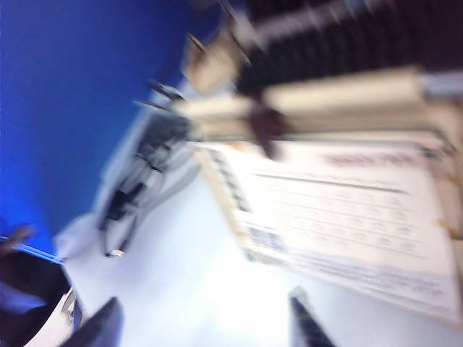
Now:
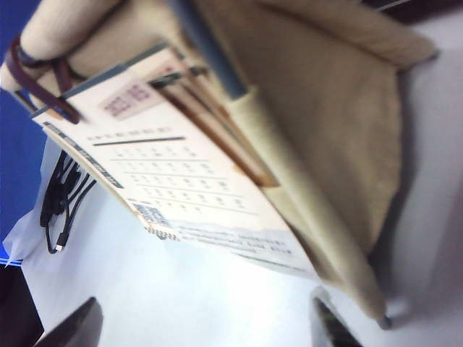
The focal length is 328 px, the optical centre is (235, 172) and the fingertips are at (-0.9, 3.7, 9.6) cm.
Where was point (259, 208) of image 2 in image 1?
[434, 254]
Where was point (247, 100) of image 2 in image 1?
out of view
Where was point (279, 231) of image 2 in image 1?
[441, 275]
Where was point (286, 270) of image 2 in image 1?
[424, 306]
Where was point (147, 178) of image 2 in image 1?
[300, 211]
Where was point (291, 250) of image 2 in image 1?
[443, 291]
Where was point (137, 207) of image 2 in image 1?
[252, 230]
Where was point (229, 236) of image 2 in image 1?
[366, 271]
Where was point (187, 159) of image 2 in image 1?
[382, 205]
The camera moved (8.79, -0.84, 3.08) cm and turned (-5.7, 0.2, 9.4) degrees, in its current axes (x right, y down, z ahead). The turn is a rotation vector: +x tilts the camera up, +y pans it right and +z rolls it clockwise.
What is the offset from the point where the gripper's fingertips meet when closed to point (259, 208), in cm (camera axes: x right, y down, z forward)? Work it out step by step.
Match in image 1: (434, 254)
Lens distortion: small
Without the rotation = (434, 254) rotated by (5.7, -0.2, -9.4) degrees = (437, 187)
Parallax in x = 437 - 259 = 178 px
Pixels from centre = 437 - 235 = 202 px
Depth = (focal length * move right - pixels from centre * move ahead) / parallax = (328 * 8.79 - 202 * 3.08) / 178 = (2883.12 - 622.16) / 178 = 2260.96 / 178 = 12.7 cm
Right of the camera = (x - centre x) * depth / focal length = (259 - 235) * 12.7 / 328 = 0.9 cm
Down from the camera = (y - centre y) * depth / focal length = (208 - 172) * 12.7 / 328 = 1.4 cm
Offset = (right, down, depth) - fingertips = (0.9, 1.4, 12.7) - (-0.9, 3.7, 9.6) = (1.8, -2.3, 3.1) cm
Would the fingertips close on that exact spot? no
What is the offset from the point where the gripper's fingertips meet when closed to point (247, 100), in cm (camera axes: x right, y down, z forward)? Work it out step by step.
Match in image 1: out of view, so can't triangulate
Depth by eye ≈ 8.4 cm
Right of the camera = (x - centre x) * depth / focal length = (247 - 235) * 8.4 / 328 = 0.3 cm
Down from the camera = (y - centre y) * depth / focal length = (100 - 172) * 8.4 / 328 = -1.8 cm
Offset = (right, down, depth) - fingertips = (0.3, -1.8, 8.4) - (-0.9, 3.7, 9.6) = (1.2, -5.5, -1.2) cm
Would the fingertips close on that exact spot? no
